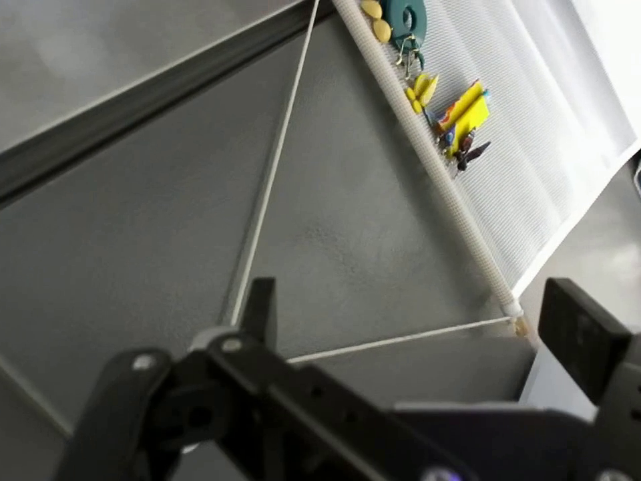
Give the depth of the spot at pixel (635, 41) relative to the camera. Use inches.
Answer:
27.3
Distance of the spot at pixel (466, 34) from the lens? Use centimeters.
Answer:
50.4
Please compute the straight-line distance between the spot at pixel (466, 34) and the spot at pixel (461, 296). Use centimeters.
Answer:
27.5
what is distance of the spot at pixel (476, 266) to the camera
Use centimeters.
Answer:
43.9
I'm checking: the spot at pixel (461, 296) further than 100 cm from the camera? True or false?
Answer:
False
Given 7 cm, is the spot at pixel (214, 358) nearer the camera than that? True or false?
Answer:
False
